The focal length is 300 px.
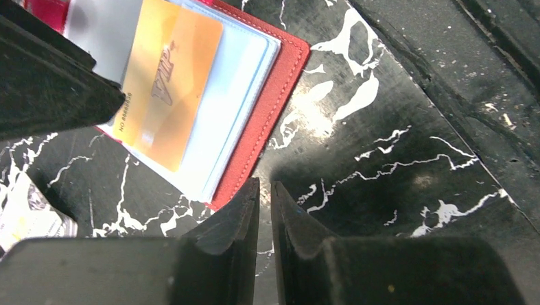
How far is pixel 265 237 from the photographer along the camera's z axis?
0.547 ft

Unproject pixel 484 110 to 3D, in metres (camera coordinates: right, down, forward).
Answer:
(0.097, -0.019, 0.133)

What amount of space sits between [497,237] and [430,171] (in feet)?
0.126

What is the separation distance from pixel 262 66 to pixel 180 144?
63mm

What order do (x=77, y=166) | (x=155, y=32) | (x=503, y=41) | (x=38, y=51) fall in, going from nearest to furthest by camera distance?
(x=38, y=51), (x=503, y=41), (x=155, y=32), (x=77, y=166)

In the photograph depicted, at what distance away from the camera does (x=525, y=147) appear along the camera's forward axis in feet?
0.415

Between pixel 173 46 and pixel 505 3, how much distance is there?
149mm

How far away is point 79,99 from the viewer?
0.096 m

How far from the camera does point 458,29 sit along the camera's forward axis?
13.1 cm

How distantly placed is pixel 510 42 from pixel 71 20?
24.5 centimetres

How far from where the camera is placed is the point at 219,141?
157 millimetres

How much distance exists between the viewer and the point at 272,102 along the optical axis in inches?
5.87

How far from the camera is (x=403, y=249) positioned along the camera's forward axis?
33 millimetres

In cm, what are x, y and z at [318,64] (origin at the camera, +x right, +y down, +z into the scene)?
(2.3, -4.2, 14.1)

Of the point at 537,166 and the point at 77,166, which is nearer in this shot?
the point at 537,166

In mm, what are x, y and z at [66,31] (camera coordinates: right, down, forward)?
(-137, -81, 196)

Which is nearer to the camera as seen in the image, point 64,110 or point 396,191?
point 64,110

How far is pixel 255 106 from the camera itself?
0.499 feet

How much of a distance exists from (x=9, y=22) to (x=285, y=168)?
0.118m

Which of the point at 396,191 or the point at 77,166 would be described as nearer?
the point at 396,191

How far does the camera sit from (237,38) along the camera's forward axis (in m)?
0.143

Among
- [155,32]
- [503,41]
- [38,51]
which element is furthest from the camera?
[155,32]

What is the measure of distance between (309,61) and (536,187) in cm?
11.5
